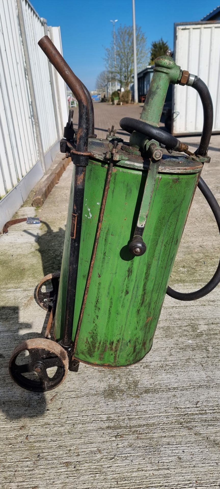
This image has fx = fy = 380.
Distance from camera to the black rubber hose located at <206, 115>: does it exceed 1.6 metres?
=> no
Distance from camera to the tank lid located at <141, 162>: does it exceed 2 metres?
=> no
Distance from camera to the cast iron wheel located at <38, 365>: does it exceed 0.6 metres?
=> yes
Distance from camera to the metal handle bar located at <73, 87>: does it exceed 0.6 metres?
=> yes
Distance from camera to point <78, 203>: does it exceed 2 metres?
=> no
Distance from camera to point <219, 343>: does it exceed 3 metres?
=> no
